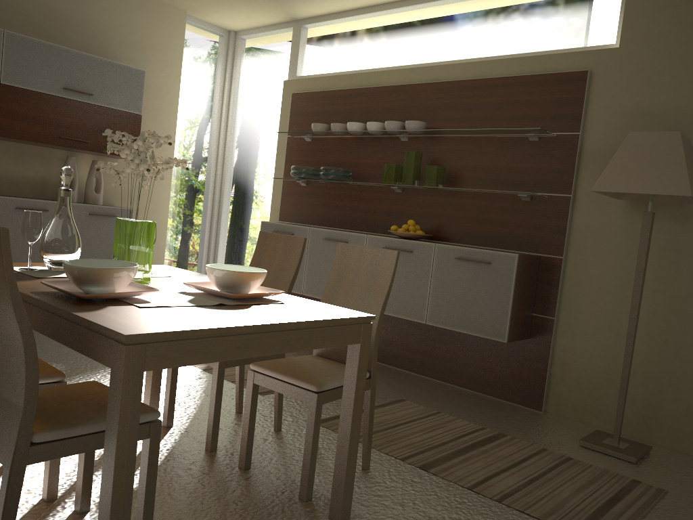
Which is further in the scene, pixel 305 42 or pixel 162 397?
pixel 305 42

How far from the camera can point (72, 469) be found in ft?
8.01

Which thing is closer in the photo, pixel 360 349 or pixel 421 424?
pixel 360 349

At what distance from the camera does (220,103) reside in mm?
6469

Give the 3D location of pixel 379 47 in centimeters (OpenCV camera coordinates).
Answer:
(28, -184, 518)

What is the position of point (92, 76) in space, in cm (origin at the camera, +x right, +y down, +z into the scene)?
(-210, -152, 496)

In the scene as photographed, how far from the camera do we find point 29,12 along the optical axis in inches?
191

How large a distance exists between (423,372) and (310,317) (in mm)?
2760

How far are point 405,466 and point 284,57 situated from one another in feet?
14.4

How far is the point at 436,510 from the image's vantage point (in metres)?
2.44

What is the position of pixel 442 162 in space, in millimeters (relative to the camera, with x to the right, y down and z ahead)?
(731, -741, 4546)

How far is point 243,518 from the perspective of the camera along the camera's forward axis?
2208 mm

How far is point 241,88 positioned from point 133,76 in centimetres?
139

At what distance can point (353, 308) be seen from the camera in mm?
2761

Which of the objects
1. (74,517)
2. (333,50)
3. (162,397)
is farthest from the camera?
(333,50)

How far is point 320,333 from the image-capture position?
2026mm

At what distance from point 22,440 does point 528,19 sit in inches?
162

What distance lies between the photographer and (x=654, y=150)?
318 centimetres

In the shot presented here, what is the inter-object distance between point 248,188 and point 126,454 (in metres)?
4.93

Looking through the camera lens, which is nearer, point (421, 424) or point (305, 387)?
point (305, 387)

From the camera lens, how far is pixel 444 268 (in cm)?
412

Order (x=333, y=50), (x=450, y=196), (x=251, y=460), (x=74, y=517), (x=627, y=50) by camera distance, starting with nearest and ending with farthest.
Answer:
1. (x=74, y=517)
2. (x=251, y=460)
3. (x=627, y=50)
4. (x=450, y=196)
5. (x=333, y=50)

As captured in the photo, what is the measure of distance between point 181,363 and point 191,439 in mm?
1425
